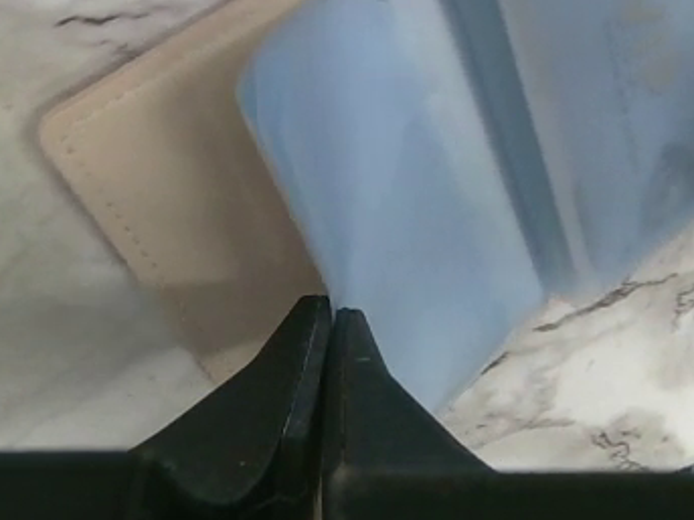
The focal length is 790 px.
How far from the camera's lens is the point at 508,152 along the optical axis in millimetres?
173

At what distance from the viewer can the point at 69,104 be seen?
0.423ft

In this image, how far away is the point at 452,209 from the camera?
0.561ft

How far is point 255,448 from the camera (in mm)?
82

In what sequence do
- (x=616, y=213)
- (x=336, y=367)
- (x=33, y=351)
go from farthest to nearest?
1. (x=616, y=213)
2. (x=33, y=351)
3. (x=336, y=367)

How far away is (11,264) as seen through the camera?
136 mm

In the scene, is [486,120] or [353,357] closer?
[353,357]

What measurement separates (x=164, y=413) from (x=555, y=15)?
0.12 m

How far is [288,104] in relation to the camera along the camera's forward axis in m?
0.14

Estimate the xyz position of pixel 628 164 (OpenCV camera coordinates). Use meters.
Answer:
(0.068, -0.023, 0.189)

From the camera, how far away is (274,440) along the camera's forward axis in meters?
0.09

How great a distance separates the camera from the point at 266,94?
0.461 ft

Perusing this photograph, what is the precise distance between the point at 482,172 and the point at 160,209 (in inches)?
2.76

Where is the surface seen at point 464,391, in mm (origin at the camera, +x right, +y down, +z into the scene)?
(30, 33, 200)

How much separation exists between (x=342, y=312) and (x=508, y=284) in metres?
0.06

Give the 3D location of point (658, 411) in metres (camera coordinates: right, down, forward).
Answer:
(0.096, 0.047, 0.244)

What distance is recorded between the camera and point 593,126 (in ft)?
0.59

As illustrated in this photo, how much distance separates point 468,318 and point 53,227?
0.10 meters

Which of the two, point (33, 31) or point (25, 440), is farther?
point (25, 440)

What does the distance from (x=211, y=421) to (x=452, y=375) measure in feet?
0.36

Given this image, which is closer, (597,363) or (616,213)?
(616,213)

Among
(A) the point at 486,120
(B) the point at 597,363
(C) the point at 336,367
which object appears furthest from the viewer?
(B) the point at 597,363

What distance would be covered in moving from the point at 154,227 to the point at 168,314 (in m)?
0.02
